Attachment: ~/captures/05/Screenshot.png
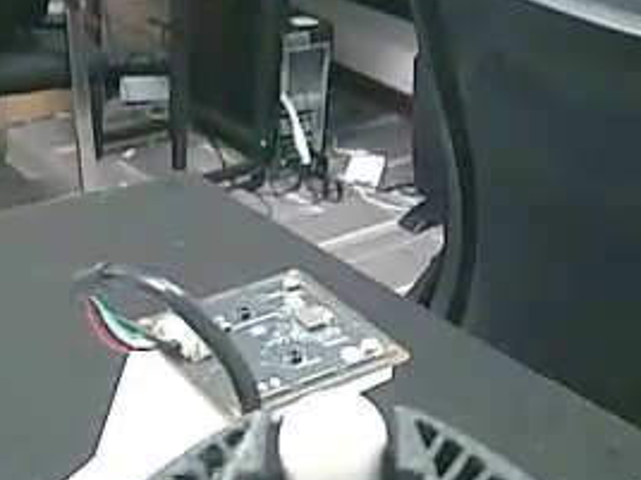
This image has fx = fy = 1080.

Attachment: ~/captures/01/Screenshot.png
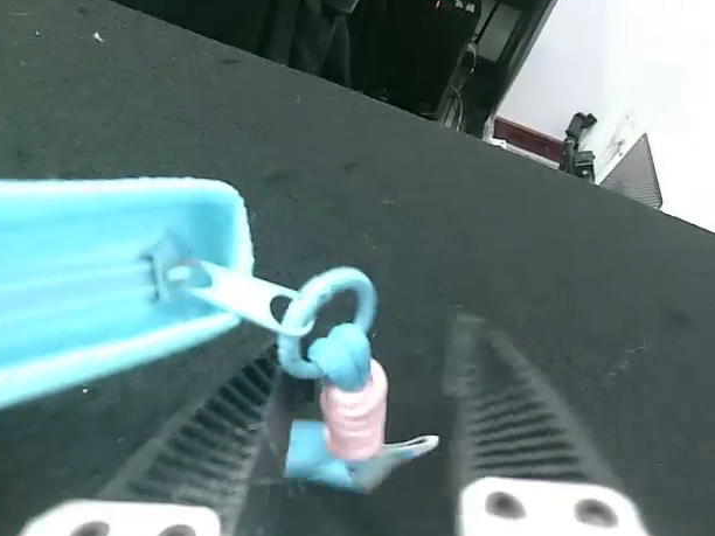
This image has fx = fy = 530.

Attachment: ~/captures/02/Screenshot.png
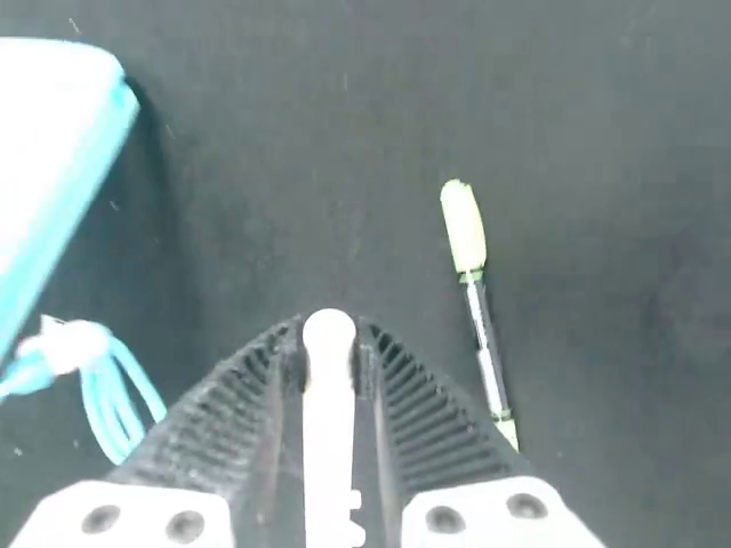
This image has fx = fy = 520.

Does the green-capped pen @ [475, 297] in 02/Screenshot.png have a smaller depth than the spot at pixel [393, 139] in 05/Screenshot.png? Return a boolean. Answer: true
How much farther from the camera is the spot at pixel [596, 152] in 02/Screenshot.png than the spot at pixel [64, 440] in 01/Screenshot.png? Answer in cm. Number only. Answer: 6
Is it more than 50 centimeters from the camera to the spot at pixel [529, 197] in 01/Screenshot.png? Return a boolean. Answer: false
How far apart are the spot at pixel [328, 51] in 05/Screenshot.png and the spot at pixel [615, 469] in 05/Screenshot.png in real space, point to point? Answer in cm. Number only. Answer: 198
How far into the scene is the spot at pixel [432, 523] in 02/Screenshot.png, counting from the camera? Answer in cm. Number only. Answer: 7
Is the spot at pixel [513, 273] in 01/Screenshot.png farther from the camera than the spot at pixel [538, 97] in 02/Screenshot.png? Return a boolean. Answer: true
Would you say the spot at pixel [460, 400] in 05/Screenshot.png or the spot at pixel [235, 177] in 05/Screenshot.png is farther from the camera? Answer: spot at pixel [235, 177] in 05/Screenshot.png
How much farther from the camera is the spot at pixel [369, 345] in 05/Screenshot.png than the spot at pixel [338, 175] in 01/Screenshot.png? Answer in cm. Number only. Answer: 28
